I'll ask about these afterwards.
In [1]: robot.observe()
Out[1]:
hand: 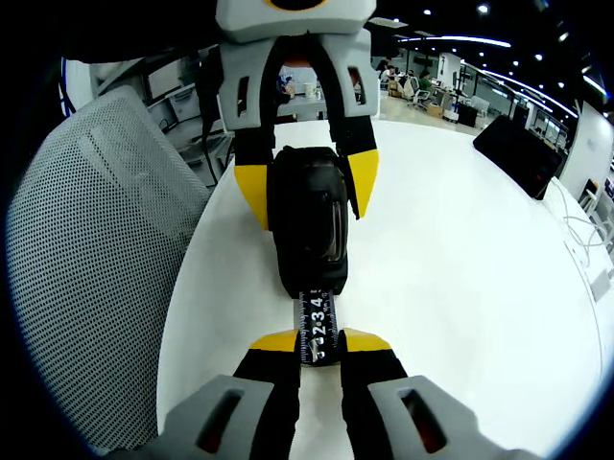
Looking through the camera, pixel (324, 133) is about 14 in away.
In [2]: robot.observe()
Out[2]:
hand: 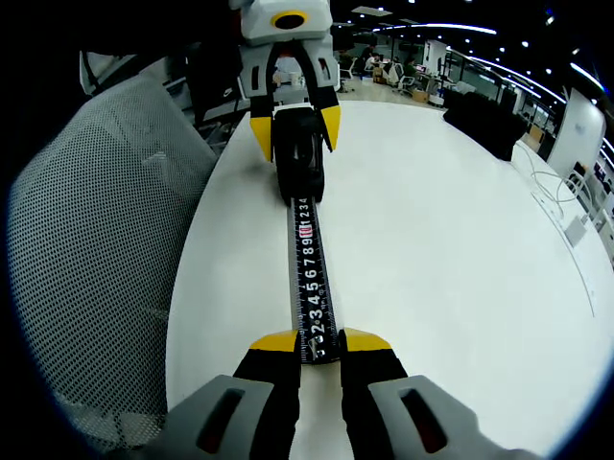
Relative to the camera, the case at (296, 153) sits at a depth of 7 in.
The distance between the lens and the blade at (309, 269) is 6 in.
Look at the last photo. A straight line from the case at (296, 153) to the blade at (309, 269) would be 4 in long.
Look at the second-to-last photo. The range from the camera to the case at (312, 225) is 4 in.
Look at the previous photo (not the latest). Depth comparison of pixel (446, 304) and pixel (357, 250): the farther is pixel (357, 250).
